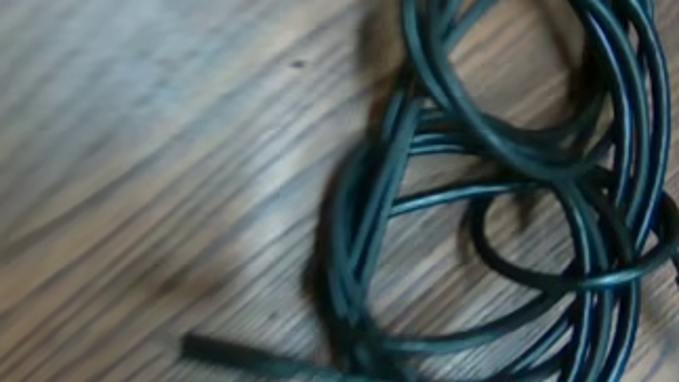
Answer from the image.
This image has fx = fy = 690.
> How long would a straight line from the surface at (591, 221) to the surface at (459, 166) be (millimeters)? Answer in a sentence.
The straight-line distance between the surface at (591, 221) and the surface at (459, 166) is 41 mm.
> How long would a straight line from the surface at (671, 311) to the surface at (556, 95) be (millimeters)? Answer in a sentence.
The straight-line distance between the surface at (671, 311) and the surface at (556, 95) is 84 mm.
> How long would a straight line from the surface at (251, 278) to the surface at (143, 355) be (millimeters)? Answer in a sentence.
The straight-line distance between the surface at (251, 278) and the surface at (143, 355) is 38 mm.
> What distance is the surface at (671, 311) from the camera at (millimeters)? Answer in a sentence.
The image puts the surface at (671, 311) at a depth of 236 mm.
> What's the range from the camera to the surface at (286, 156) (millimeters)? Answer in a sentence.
The surface at (286, 156) appears at a camera distance of 201 mm.
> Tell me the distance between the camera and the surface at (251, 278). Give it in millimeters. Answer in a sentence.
Seen from the camera, the surface at (251, 278) lies at a depth of 199 mm.
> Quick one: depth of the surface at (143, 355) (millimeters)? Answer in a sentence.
The distance between the lens and the surface at (143, 355) is 191 mm.
